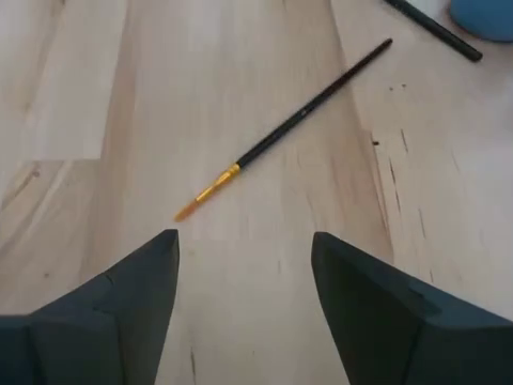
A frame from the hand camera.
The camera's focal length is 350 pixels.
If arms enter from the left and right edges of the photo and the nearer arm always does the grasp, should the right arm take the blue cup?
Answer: Yes
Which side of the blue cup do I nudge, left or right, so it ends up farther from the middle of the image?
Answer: Left
